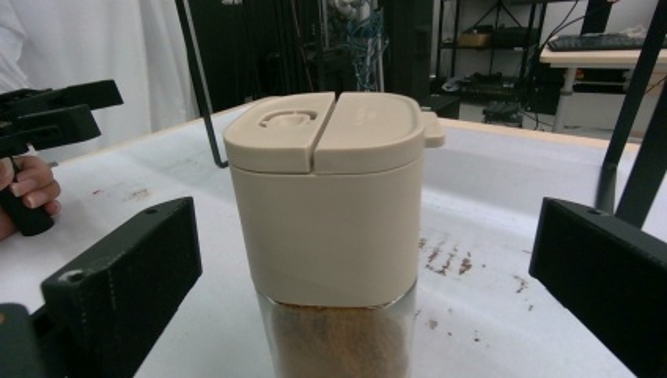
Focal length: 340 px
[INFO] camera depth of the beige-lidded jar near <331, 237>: 9.6 centimeters
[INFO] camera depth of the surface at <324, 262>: 10.0 centimeters
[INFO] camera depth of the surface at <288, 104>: 12.7 centimeters
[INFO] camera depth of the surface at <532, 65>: 237.6 centimeters
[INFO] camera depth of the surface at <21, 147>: 22.4 centimeters
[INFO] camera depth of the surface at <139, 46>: 153.4 centimeters
